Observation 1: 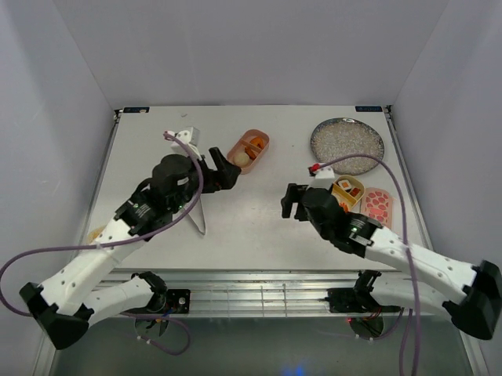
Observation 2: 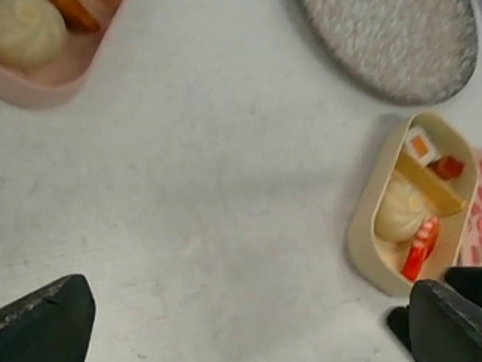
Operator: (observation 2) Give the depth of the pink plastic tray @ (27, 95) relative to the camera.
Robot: About 0.402 meters
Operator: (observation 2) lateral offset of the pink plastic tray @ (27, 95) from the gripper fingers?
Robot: Left: 0.163 meters
